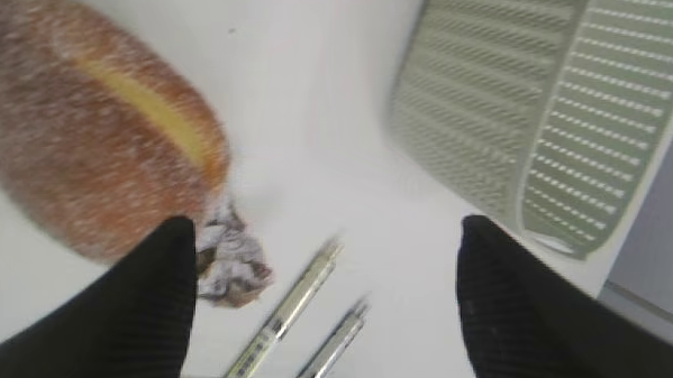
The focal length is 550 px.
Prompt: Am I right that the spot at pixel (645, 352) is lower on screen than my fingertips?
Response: yes

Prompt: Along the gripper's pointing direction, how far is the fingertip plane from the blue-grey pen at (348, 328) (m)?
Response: 0.169

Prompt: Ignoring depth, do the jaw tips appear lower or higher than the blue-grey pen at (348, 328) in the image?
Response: higher

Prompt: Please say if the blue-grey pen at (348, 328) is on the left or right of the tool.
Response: right

